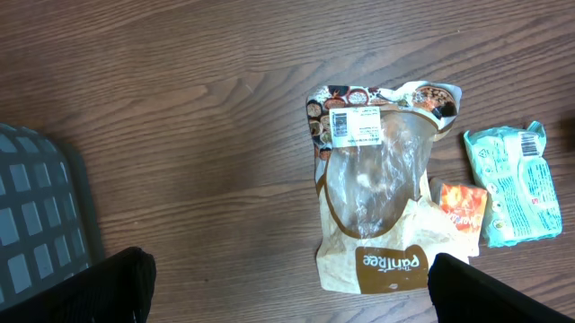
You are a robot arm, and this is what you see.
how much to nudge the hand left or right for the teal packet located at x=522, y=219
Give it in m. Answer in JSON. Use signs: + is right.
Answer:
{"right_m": 0.235}
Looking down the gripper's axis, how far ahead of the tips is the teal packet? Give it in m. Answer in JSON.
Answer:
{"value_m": 0.165}
